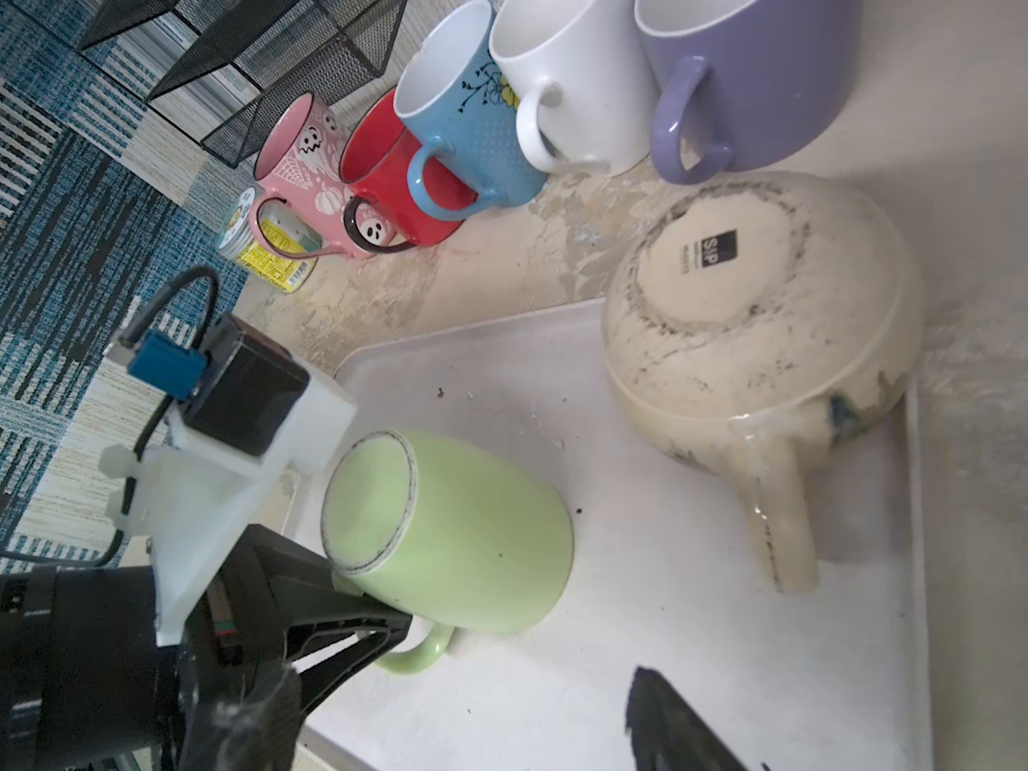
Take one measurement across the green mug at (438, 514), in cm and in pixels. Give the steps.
Actual size ≈ 10.0 cm
Opposite edges: (405, 430), (485, 633)
Size in pixels = sqrt((485 - 405)^2 + (633 - 430)^2) = 218 px
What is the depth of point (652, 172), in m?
0.306
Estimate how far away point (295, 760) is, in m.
0.312
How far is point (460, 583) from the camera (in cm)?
20.4
